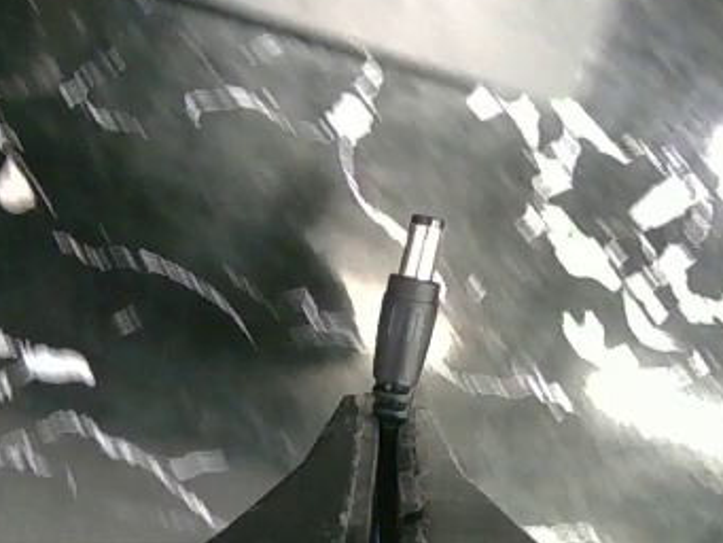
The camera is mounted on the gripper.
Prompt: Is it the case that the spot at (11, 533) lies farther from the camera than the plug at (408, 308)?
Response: Yes

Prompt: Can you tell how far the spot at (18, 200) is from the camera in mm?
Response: 140

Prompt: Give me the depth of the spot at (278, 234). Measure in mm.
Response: 154

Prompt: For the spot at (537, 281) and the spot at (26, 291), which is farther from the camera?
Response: spot at (537, 281)

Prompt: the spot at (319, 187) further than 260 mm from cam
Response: No

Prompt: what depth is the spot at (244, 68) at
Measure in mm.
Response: 142

